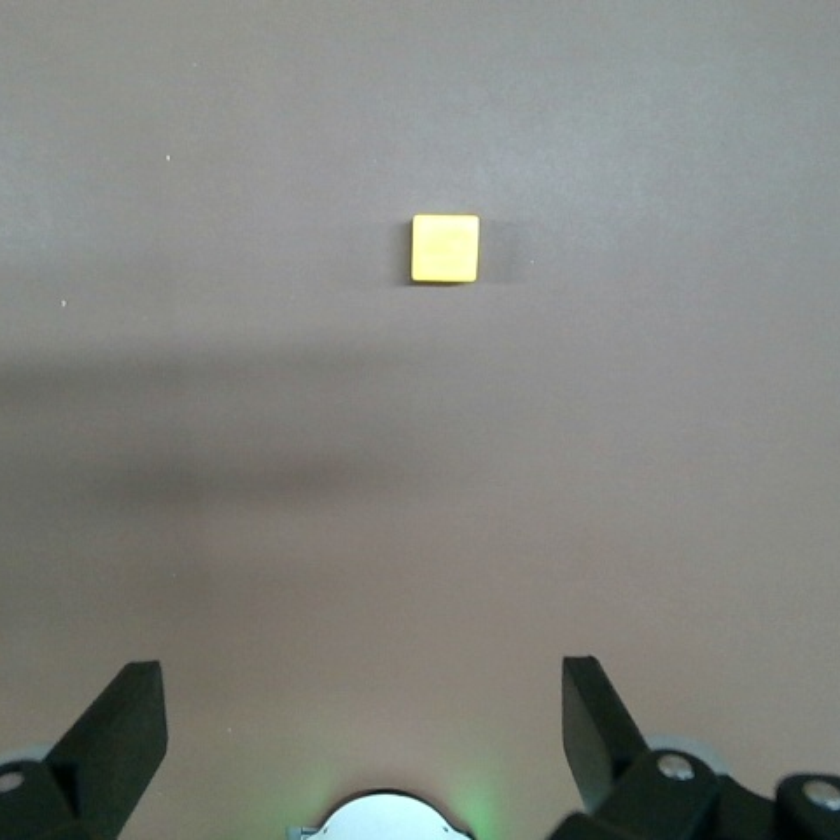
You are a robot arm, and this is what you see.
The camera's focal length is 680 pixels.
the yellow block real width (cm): 5
